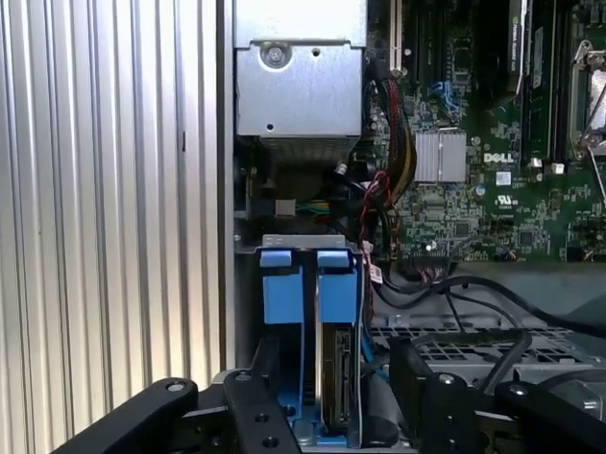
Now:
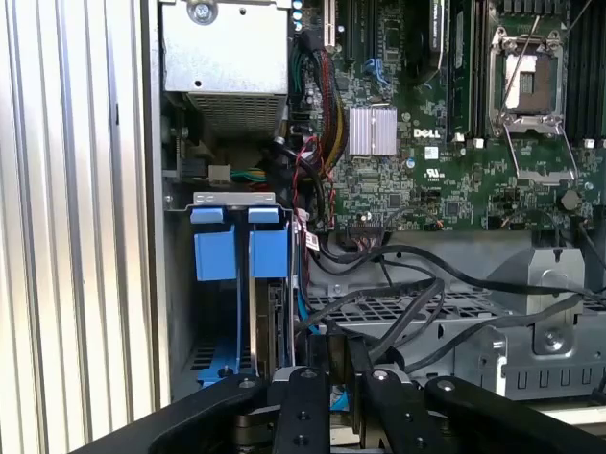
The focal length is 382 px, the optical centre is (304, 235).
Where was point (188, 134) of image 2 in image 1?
[257, 173]
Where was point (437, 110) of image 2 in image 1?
[510, 133]
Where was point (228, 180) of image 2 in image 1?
[292, 214]
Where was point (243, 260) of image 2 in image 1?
[310, 302]
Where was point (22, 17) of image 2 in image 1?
[102, 55]
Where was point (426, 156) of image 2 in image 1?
[498, 182]
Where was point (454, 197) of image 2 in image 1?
[528, 225]
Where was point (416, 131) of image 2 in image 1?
[486, 155]
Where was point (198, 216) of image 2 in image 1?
[267, 260]
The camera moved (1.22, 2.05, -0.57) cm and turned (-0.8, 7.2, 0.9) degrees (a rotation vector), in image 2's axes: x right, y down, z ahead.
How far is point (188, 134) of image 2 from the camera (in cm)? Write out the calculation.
Same point in image 1: (257, 173)
Lens distortion: small
Without the rotation = (257, 173) rotated by (0.8, -7.2, -0.9) degrees = (206, 167)
Shift in y = 167 - 134 = 33 px
Pixels from centre = 167 - 235 = -68 px
Depth = (focal length × move down - pixels from centre × move ahead) / shift = (382 × 2.05 - (-68) × (-0.57)) / 33 = (783.1 - 38.76) / 33 = 744.34 / 33 = 22.6 cm
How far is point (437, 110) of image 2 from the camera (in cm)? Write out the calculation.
Same point in image 1: (510, 133)
Lens distortion: small
Without the rotation = (510, 133) rotated by (0.8, -7.2, -0.9) degrees = (451, 130)
Shift in y = 130 - 110 = 20 px
Pixels from centre = 130 - 235 = -105 px
Depth = (focal length × move down - pixels from centre × move ahead) / shift = (382 × 2.05 - (-105) × (-0.57)) / 20 = (783.1 - 59.85) / 20 = 723.25 / 20 = 36.2 cm
